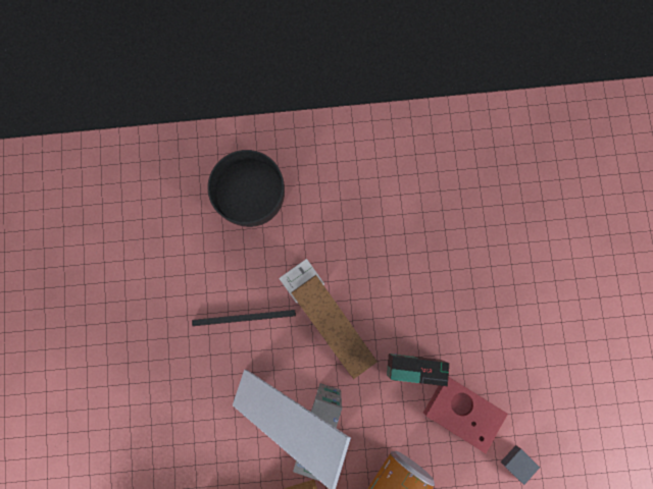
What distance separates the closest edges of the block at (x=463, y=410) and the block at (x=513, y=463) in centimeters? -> 3.0 centimeters.
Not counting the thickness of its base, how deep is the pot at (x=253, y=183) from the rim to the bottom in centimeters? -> 3.5 centimeters.
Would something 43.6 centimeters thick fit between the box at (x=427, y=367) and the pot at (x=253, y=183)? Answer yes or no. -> No.
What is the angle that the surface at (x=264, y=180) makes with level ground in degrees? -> 0°.
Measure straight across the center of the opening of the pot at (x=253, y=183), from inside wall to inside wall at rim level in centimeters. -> 10.1 centimeters.
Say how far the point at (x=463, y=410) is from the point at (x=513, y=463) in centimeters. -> 9.0 centimeters.
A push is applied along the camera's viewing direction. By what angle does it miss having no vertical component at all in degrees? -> 82°.
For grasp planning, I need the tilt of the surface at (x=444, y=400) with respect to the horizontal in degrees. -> 0°.
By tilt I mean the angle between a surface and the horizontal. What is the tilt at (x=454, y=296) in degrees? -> 0°.
